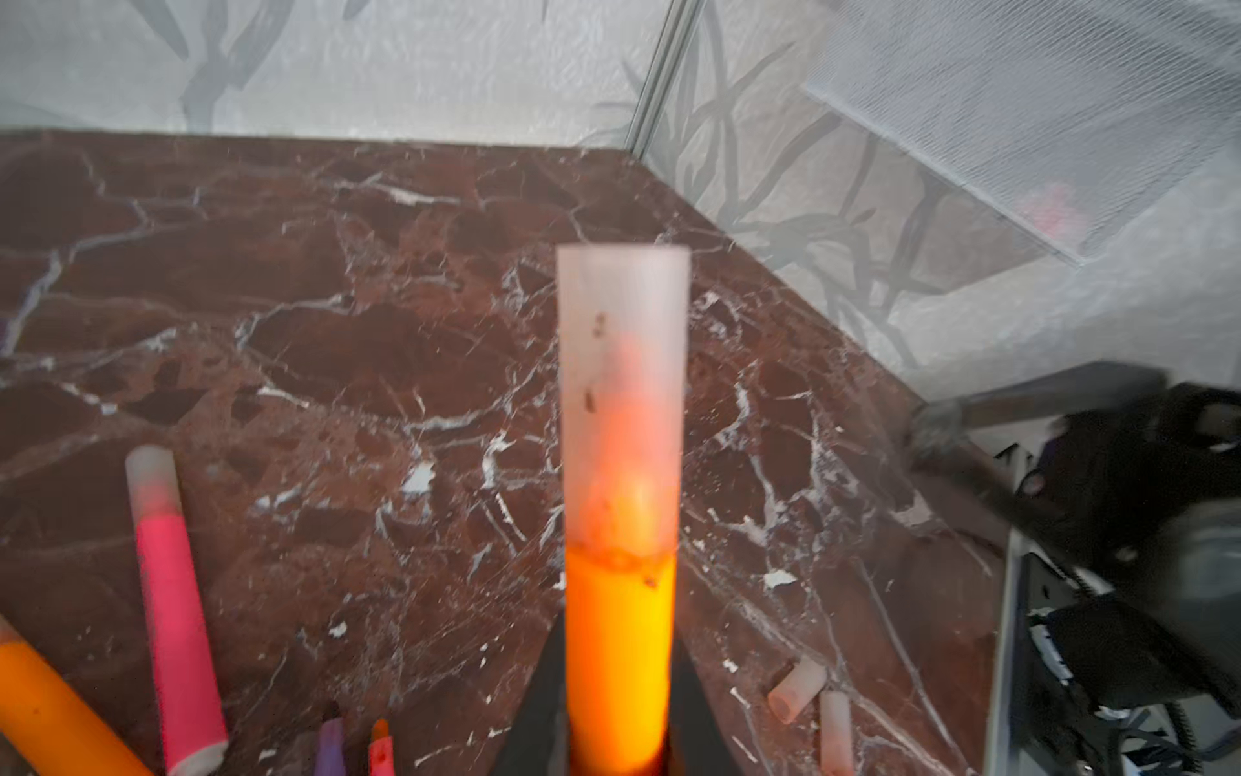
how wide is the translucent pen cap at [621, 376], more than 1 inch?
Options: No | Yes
No
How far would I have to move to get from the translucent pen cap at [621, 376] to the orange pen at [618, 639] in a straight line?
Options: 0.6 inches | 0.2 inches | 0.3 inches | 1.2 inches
1.2 inches
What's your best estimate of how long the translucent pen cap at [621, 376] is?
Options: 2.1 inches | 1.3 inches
1.3 inches
